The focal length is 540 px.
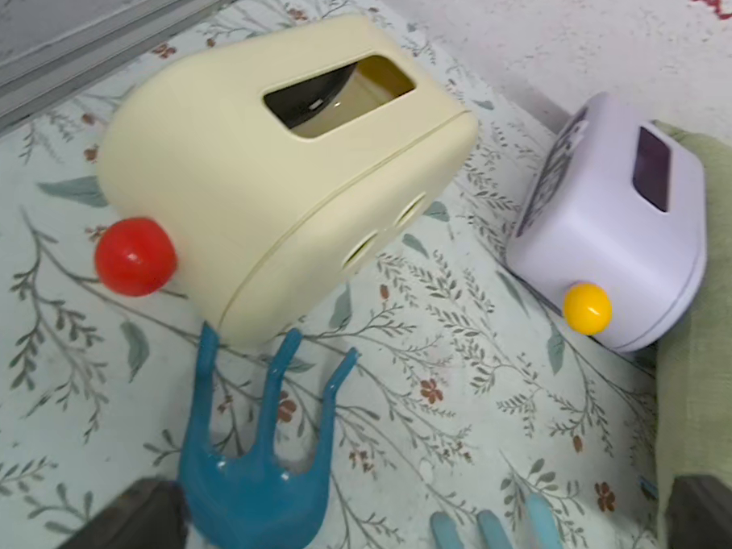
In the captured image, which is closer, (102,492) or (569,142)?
(102,492)

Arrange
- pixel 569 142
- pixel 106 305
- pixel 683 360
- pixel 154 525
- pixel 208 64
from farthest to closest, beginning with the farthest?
pixel 569 142 > pixel 683 360 > pixel 106 305 > pixel 208 64 > pixel 154 525

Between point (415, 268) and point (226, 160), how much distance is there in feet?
0.552

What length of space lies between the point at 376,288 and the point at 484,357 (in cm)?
8.0

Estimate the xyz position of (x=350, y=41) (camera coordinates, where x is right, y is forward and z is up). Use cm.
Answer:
(-0.8, 28.8, 12.0)

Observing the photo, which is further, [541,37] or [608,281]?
[541,37]

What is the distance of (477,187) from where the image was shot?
431mm

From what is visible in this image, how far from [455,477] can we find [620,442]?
0.133 meters

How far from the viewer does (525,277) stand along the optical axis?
1.208 feet

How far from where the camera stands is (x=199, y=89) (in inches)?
9.05

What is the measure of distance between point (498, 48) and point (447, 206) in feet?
0.727

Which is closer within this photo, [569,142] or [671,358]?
[671,358]

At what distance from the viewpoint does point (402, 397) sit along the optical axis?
0.310 meters

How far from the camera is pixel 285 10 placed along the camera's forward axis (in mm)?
446

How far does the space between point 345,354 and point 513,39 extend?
0.369 metres

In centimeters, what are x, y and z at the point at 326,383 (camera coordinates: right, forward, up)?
(-1.9, 29.7, -5.1)

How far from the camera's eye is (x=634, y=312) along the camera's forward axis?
0.329 meters

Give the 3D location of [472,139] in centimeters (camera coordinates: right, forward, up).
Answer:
(6.1, 30.0, 7.3)

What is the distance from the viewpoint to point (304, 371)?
0.296 meters

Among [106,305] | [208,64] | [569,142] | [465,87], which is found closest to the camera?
[208,64]

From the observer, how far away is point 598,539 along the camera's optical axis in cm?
31.1

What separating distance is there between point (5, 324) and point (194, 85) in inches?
4.84

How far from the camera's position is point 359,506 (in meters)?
0.274
